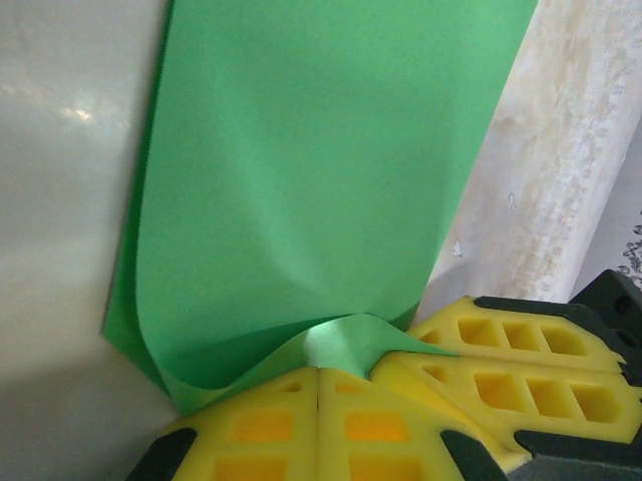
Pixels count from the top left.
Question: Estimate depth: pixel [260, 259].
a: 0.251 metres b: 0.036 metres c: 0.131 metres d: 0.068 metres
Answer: d

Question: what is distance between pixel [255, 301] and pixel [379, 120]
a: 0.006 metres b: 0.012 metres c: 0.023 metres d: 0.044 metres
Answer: d

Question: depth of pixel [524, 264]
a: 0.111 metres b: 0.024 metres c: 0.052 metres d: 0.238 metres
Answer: d

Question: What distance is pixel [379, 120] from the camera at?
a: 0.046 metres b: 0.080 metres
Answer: b

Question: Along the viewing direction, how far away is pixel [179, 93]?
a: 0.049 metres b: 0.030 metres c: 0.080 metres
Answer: a

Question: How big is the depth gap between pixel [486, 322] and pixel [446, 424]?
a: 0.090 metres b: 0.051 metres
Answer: b

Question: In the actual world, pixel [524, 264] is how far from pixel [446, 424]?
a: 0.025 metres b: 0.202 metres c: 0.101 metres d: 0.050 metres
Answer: b

